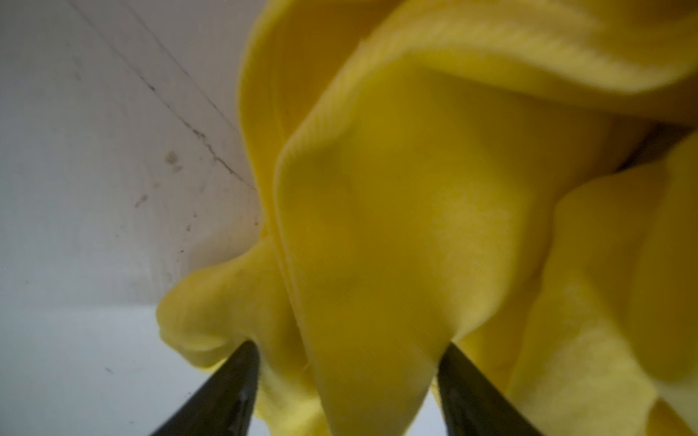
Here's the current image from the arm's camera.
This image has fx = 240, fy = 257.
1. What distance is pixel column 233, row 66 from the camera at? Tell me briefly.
The depth is 8.0 centimetres.
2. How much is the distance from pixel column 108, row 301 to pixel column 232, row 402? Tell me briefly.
approx 7.1 centimetres
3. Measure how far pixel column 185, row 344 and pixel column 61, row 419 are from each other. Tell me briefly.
I'd say 8.5 centimetres.
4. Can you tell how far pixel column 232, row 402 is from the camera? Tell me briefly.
About 7.4 centimetres.
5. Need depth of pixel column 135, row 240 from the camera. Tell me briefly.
Approximately 9.3 centimetres.
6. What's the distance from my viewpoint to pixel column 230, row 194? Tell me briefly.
Looks like 9.4 centimetres.
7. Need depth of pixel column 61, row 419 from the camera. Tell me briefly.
That's 11.4 centimetres.
